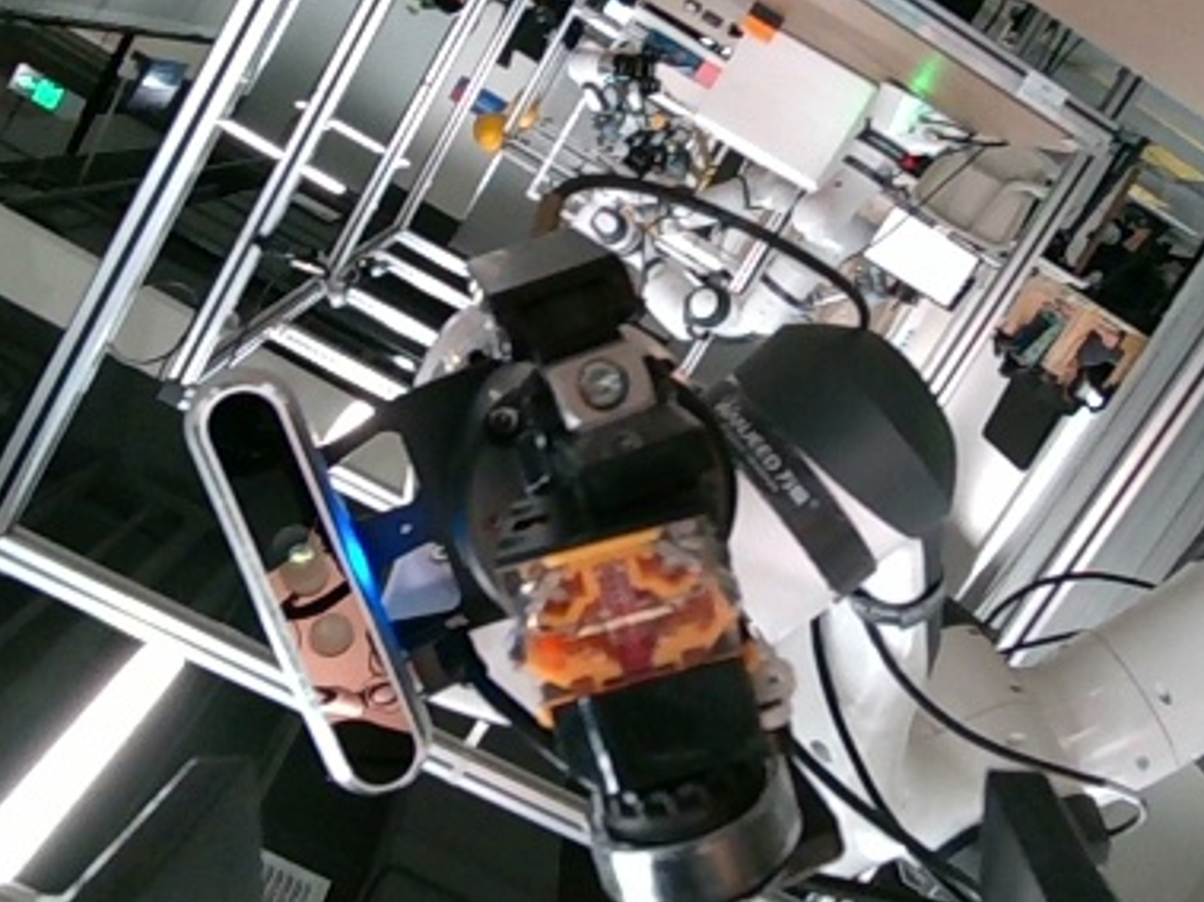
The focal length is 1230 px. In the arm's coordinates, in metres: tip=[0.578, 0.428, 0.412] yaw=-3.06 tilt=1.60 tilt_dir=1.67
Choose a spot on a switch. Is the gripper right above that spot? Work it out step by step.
Switch: at (624, 630)
Going straight down, the gripper lands: above the picture
Offset right in the picture ≈ -0.008 m
Offset up in the picture ≈ -0.031 m
Picture right, in the arm's axes = (cos(yaw), sin(yaw)) = (cos(-3.06), sin(-3.06)) = (-0.997, -0.082)
Picture up, in the arm's axes = (-sin(yaw), cos(yaw)) = (0.082, -0.997)
Move = offset right · picture right + offset up · picture up = -0.008 · (-0.997, -0.082) + (-0.031) · (0.082, -0.997) = (0.005, 0.032) m
Target = tip + move = (0.578, 0.428) + (0.005, 0.032) = (0.583, 0.460) m
Length of the move = √(0.005² + 0.032²) = 0.032 m
Lined up (within 0.02 m)? 0.032 ≥ 0.02, so no
